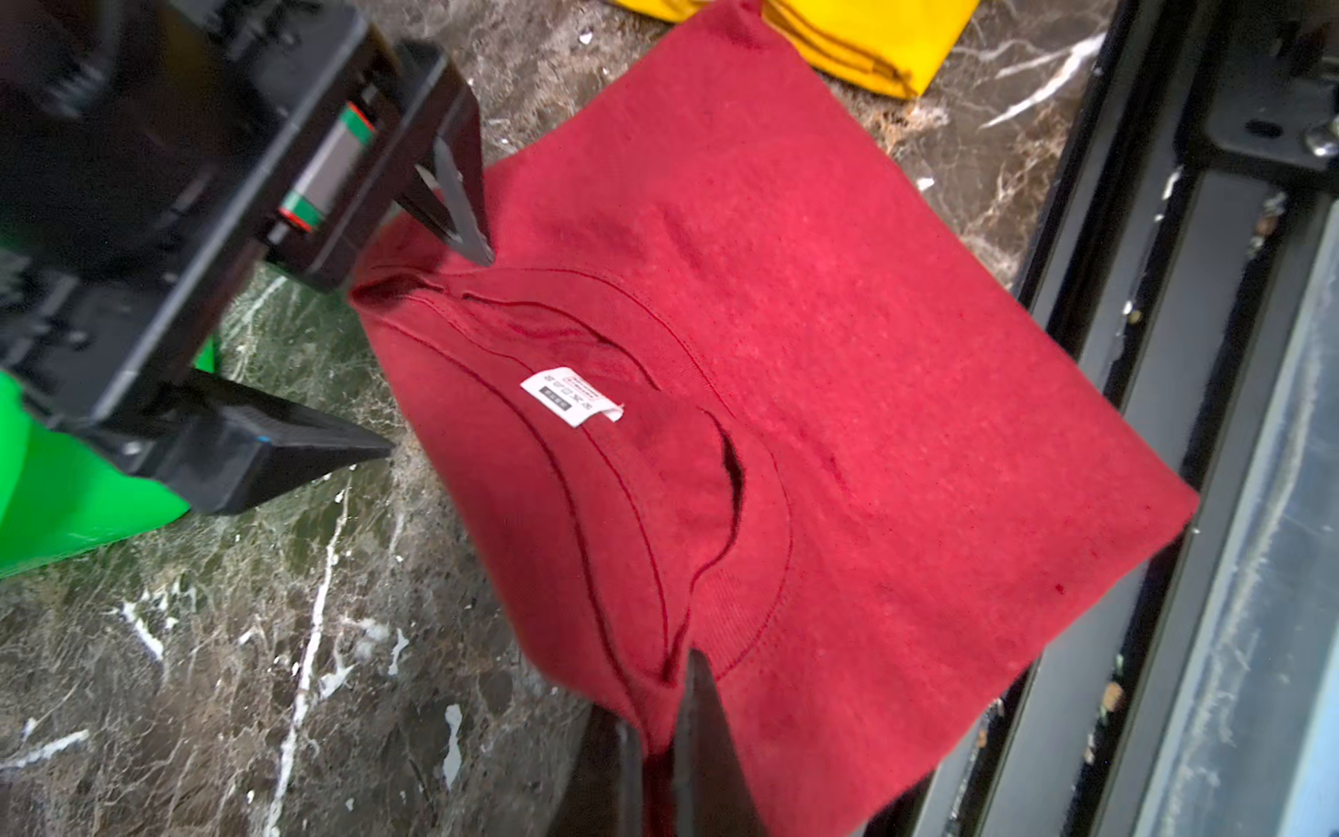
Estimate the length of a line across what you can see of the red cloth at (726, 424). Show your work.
True size ≈ 27.8 cm
Opposite edges: (494, 166), (981, 709)
Apparent size = √((981 − 494)² + (709 − 166)²) = 729 px
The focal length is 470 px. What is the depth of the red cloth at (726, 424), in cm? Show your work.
Distance from the camera = focal length × true size / apparent size = 470 × 27.8 / 729 = 17.9 cm
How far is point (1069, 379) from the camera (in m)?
0.171
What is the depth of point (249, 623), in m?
0.232
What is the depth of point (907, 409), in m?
0.172
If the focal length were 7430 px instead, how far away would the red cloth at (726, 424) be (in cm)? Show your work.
Distance from the camera = focal length × true size / apparent size = 7430 × 27.8 / 729 = 283.3 cm
